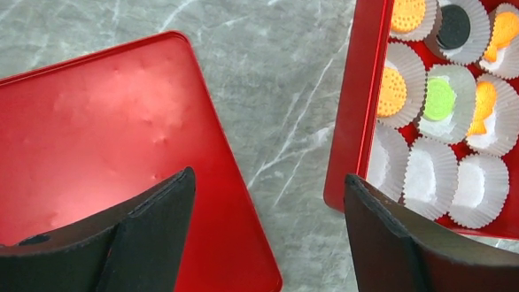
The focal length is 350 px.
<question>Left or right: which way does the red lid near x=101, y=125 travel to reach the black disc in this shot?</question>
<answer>right</answer>
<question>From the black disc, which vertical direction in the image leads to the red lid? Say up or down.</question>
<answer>down</answer>
